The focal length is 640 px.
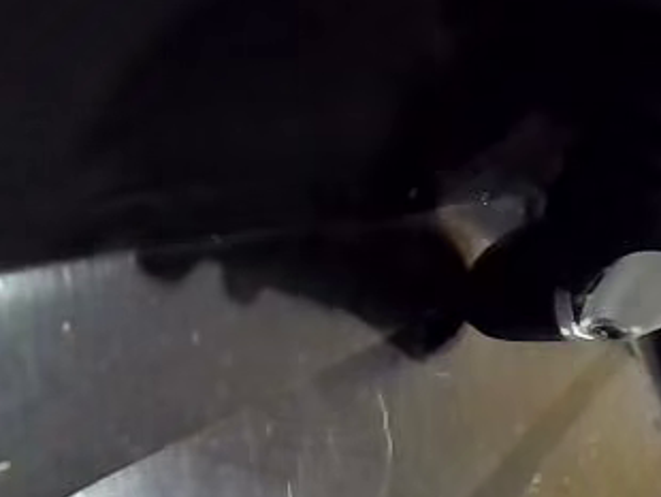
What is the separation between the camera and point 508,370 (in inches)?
5.03

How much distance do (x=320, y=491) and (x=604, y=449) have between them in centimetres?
8.5

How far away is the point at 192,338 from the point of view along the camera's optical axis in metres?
0.09

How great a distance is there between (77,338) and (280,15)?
46 mm

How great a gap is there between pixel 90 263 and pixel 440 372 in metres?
0.06

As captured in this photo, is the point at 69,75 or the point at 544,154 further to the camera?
the point at 544,154

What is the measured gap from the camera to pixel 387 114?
0.10m

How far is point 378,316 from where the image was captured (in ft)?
0.36

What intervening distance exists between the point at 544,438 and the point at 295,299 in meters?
0.07

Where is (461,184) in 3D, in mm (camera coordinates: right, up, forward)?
(23, 11, 117)

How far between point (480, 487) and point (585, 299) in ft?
0.14

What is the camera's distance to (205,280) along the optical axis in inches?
3.73

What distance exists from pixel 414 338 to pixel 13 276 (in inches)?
2.56

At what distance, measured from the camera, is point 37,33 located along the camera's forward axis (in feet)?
0.23

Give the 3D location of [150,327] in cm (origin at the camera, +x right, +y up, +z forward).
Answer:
(-2.5, -1.1, 8.7)

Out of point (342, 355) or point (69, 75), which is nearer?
point (69, 75)

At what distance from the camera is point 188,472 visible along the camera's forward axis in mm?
83

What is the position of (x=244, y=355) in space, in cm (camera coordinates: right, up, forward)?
(-1.3, -1.6, 9.3)

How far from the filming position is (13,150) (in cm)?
7.5

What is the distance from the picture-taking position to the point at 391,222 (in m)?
0.12

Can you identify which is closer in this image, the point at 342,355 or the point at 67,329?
the point at 67,329
